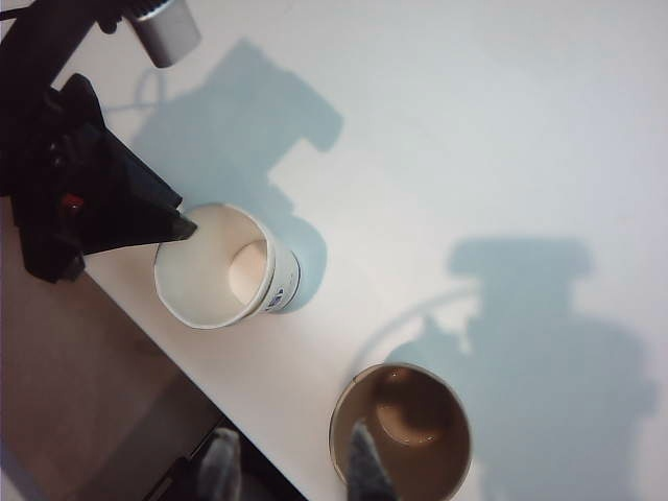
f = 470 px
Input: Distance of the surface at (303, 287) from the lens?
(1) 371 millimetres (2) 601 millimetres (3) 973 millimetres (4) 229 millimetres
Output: 1
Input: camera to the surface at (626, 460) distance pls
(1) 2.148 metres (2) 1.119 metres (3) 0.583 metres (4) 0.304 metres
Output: 4
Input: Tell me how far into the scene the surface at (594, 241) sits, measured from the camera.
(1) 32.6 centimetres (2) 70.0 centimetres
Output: 1
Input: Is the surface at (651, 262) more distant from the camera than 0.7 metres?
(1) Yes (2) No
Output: 2
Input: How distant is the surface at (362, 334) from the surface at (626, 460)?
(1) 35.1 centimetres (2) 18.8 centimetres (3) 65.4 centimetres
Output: 2
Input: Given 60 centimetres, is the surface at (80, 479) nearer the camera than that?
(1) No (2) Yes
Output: 1
